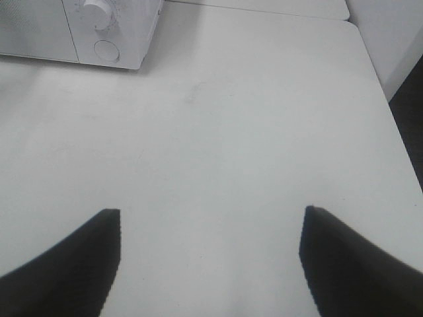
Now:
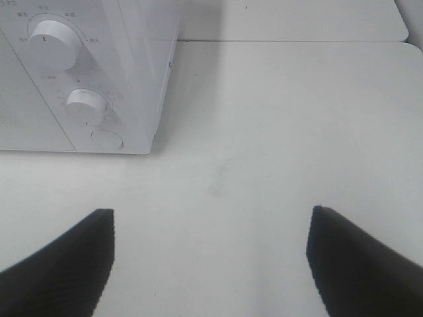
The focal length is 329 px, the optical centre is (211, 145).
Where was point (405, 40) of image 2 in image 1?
[347, 19]
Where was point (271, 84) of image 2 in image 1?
[240, 37]
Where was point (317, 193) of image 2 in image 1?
[267, 108]
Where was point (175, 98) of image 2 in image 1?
[161, 38]
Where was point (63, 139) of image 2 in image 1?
[70, 47]
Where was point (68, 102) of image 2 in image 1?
[84, 4]
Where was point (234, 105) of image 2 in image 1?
[210, 48]
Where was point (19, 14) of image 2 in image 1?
out of view
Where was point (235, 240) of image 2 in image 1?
[202, 131]
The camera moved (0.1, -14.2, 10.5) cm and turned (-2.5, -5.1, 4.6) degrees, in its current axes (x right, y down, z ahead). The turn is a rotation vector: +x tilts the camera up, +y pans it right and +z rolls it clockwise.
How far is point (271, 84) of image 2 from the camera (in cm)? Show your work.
Match in image 1: (240, 37)
Lens distortion: small
Corrected for the turn = (240, 37) rotated by (2.5, 5.1, -4.6) degrees = (261, 16)
Disparity in y = 16 − 84 = -68 px
Pixels from centre = 16 − 145 = -129 px
Depth = (focal length × move down − pixels from centre × move ahead) / disparity = (329 × (-14.2) − (-129) × 10.5) / (-68) = (-4671.8 − (-1354.5)) / (-68) = -3317.3 / (-68) = 48.8 cm
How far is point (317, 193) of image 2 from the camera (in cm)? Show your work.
Match in image 1: (267, 108)
Lens distortion: small
Corrected for the turn = (267, 108) rotated by (2.5, 5.1, -4.6) degrees = (294, 87)
Disparity in y = 87 − 193 = -106 px
Pixels from centre = 87 − 145 = -58 px
Depth = (focal length × move down − pixels from centre × move ahead) / disparity = (329 × (-14.2) − (-58) × 10.5) / (-106) = (-4671.8 − (-609)) / (-106) = -4062.8 / (-106) = 38.3 cm
